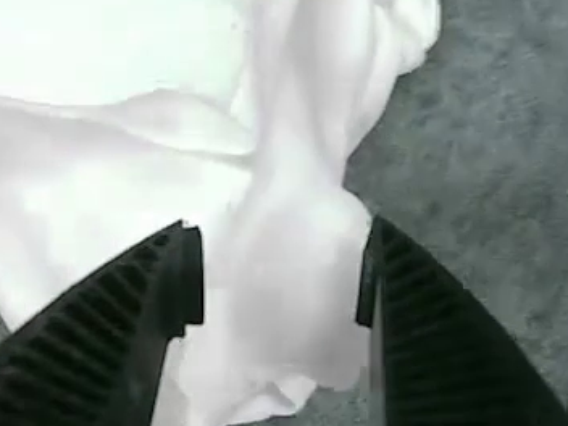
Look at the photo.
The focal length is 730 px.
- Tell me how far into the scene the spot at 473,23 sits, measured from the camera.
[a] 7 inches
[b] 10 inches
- [a] 7 inches
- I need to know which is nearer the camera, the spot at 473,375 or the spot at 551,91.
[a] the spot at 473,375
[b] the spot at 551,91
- [a] the spot at 473,375
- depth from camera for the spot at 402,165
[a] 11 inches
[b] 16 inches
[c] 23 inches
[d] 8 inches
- [d] 8 inches
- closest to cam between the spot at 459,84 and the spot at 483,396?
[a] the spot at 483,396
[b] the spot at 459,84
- [a] the spot at 483,396
